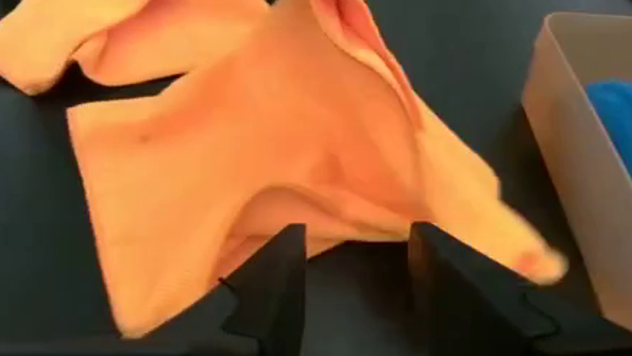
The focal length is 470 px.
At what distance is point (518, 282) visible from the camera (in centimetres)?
7.4

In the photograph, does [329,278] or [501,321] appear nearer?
[501,321]

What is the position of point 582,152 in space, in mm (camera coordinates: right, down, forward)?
(157, -15, 276)

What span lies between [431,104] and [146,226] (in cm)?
22.3

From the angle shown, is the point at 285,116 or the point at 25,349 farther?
the point at 285,116

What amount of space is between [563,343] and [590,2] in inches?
20.41

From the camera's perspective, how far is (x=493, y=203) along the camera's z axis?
9.18 inches

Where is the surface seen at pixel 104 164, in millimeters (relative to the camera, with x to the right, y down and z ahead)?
(-134, -9, 294)

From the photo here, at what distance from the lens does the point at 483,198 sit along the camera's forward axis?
0.23m

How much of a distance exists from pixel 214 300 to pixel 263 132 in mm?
235

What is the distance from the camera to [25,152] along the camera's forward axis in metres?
0.30

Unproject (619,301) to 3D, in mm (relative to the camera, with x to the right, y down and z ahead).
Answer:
(155, 63, 241)

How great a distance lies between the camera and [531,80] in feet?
1.13

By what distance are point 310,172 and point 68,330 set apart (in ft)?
0.50

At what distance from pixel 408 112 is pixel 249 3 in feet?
0.79

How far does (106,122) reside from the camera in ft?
0.99

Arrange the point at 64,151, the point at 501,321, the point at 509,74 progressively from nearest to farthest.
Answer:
the point at 501,321 < the point at 64,151 < the point at 509,74

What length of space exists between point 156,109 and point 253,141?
0.234 feet

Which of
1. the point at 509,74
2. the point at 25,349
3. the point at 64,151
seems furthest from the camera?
the point at 509,74

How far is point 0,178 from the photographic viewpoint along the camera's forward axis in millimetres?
291

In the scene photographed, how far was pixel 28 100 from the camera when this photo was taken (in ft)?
1.10

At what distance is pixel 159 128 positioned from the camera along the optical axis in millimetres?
306

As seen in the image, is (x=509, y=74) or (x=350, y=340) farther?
(x=509, y=74)
